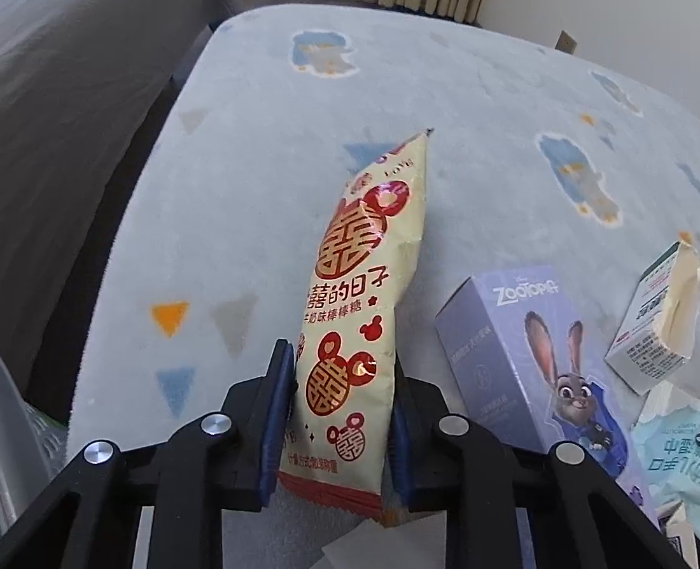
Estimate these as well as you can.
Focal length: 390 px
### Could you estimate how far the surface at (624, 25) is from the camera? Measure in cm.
61.8

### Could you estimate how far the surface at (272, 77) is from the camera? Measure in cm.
23.7

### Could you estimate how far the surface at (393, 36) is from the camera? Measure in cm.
30.1

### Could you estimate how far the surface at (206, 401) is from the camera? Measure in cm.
12.7

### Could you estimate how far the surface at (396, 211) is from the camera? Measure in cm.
11.6

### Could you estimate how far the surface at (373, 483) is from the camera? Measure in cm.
8.8

